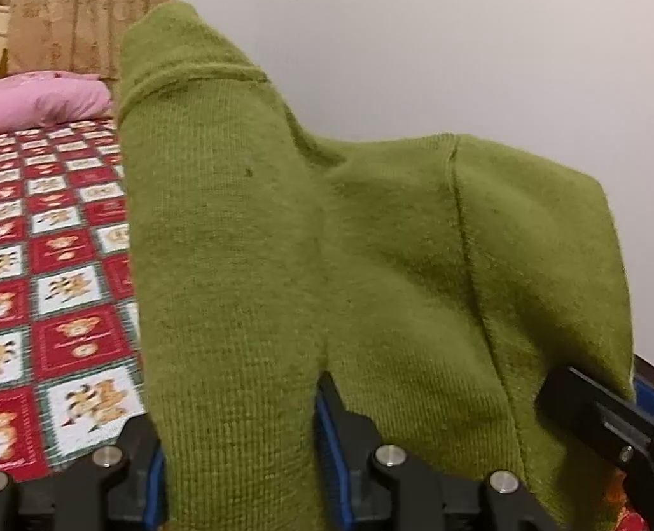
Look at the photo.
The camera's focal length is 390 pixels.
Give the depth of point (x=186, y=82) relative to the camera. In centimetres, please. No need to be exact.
Approximately 12 cm.
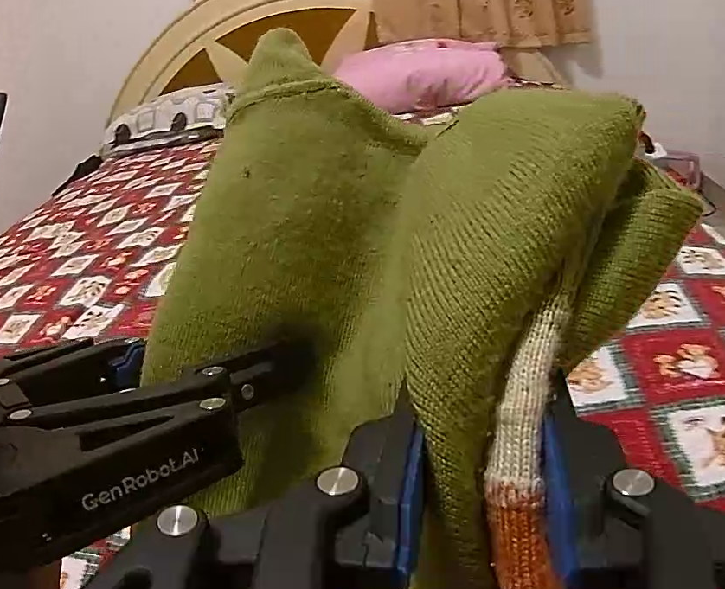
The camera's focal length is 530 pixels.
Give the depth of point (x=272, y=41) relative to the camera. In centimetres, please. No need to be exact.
Approximately 22 cm.
